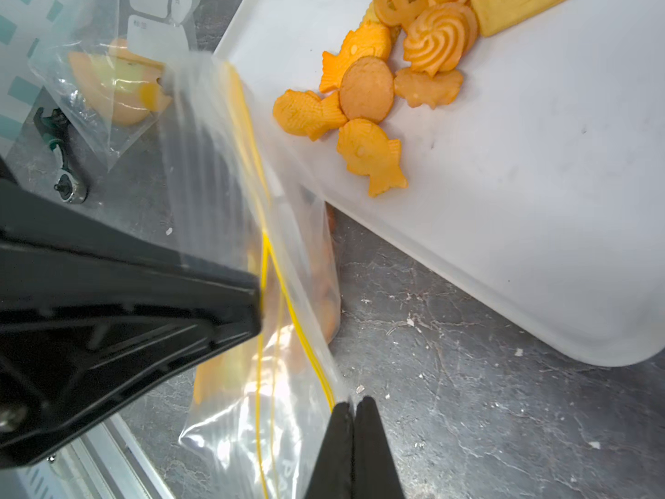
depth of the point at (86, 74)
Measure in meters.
Around 0.294 meters.

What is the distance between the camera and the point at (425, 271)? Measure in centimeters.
The depth is 20.5 centimeters.

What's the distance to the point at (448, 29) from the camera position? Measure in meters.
I'd say 0.194 meters.

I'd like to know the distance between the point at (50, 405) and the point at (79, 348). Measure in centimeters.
1.5 centimeters or so.

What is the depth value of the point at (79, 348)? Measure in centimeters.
It's roughly 9.7 centimeters from the lens.

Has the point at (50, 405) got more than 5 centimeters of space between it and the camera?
yes

